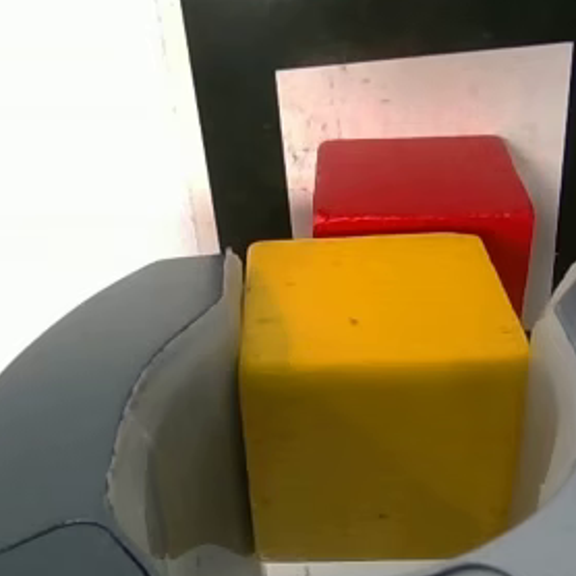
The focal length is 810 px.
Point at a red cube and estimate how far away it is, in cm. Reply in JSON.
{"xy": [396, 183], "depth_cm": 16.0}
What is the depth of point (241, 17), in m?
0.169
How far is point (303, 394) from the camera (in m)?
0.111
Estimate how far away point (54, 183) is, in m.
0.195
